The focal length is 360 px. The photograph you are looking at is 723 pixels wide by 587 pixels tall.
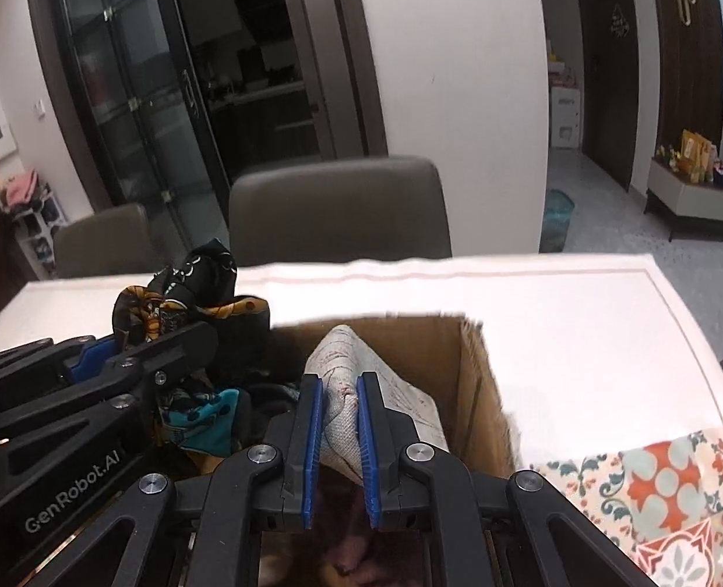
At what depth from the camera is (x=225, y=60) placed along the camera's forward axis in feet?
9.386

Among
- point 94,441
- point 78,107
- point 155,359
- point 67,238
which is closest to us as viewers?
point 94,441

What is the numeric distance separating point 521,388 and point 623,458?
4.99 inches

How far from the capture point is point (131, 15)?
946 mm

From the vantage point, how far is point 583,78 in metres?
2.335

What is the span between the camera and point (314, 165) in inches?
22.63

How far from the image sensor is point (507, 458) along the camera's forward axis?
0.402 feet

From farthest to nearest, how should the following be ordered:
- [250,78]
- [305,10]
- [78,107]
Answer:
1. [250,78]
2. [78,107]
3. [305,10]

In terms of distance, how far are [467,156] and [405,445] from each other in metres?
1.265

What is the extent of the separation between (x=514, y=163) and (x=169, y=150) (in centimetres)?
147.7

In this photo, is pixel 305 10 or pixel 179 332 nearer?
pixel 179 332

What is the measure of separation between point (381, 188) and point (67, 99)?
1.819 meters

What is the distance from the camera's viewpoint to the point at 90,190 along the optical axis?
1.455 metres

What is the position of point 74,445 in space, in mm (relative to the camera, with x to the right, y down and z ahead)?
(-64, 35, 57)

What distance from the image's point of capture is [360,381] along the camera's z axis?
0.376 feet

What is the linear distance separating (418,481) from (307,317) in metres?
0.376

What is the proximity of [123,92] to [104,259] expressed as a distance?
115.6 centimetres

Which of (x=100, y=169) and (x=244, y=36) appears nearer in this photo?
(x=100, y=169)

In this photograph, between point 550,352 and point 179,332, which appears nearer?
point 179,332

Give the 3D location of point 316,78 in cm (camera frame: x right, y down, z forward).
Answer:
(-17.2, -88.2, 127.9)

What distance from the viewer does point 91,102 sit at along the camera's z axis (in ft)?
4.024

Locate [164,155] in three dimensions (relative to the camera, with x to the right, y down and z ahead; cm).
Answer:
(-92.2, -65.6, 142.4)

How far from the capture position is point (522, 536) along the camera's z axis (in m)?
0.052
